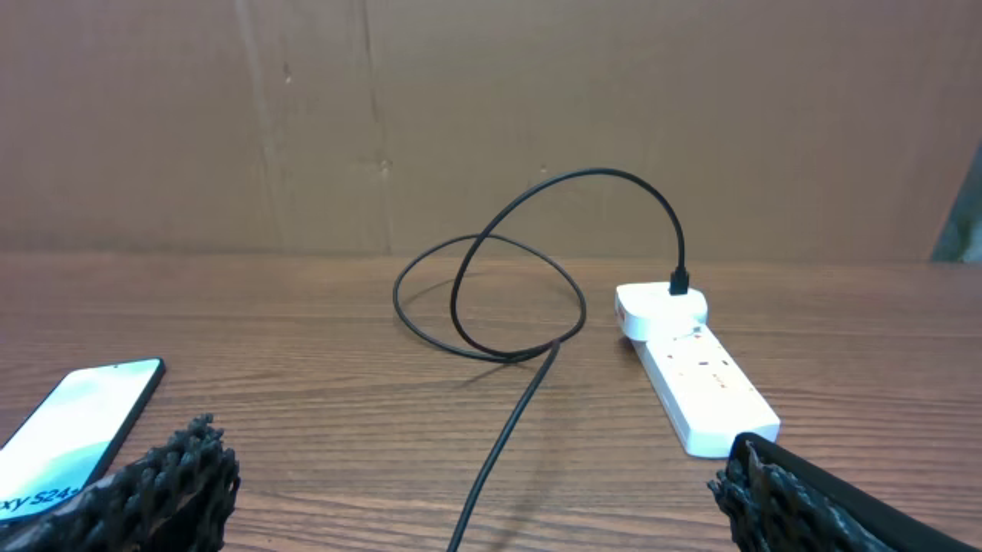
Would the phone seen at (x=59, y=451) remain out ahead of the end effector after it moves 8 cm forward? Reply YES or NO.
YES
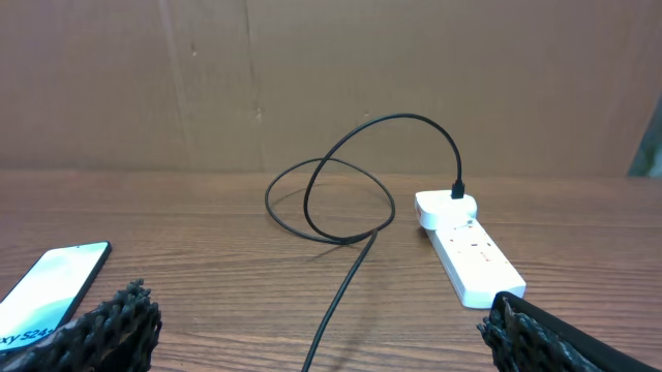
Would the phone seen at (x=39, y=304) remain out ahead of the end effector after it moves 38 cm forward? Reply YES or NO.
NO
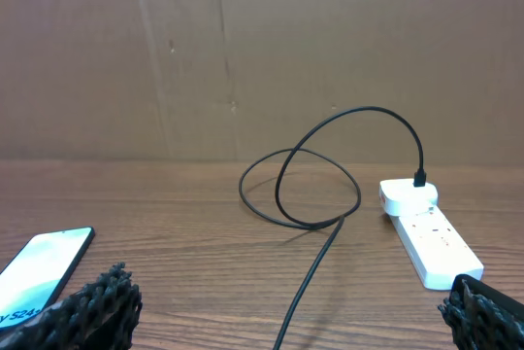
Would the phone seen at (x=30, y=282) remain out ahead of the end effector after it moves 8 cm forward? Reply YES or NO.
YES
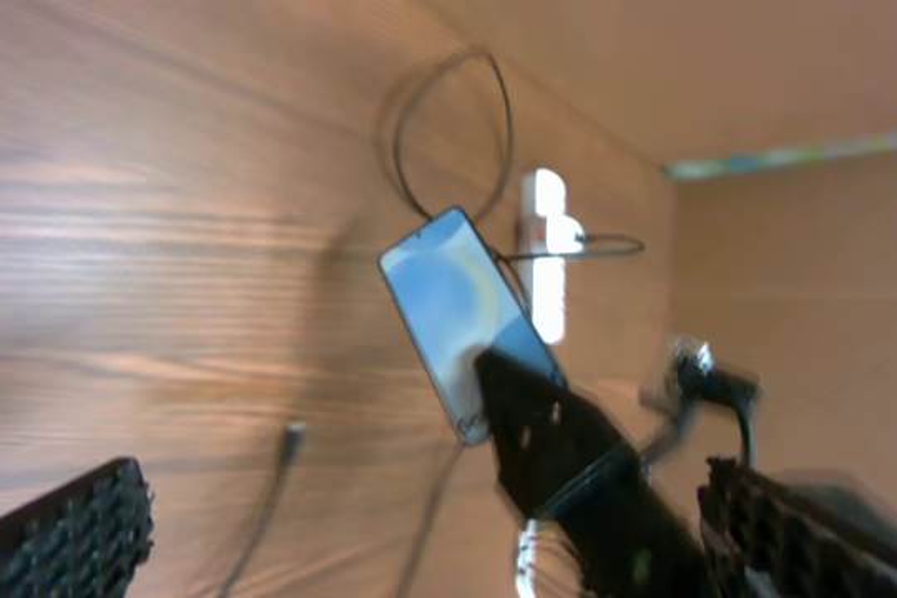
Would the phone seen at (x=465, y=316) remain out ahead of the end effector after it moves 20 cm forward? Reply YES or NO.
YES
